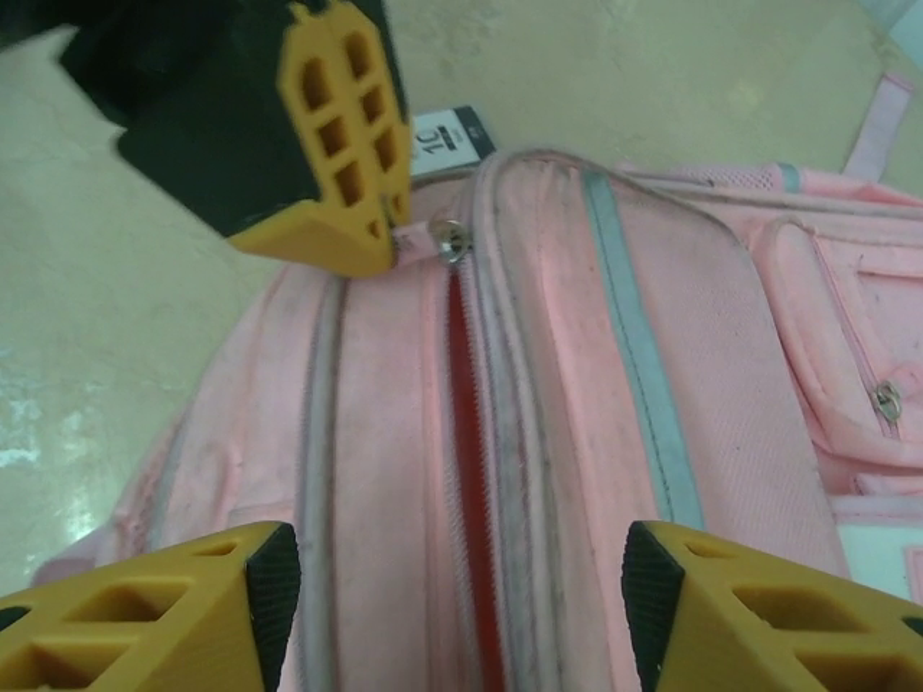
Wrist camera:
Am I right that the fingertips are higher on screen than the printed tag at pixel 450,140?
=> No.
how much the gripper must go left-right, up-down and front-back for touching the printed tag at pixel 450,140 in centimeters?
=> Left 1.1 cm, up 3.1 cm, forward 32.5 cm.
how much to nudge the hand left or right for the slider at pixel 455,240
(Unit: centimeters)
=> Left 0.4 cm.
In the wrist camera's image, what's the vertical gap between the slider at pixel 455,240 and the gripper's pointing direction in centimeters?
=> Up 3.2 cm.
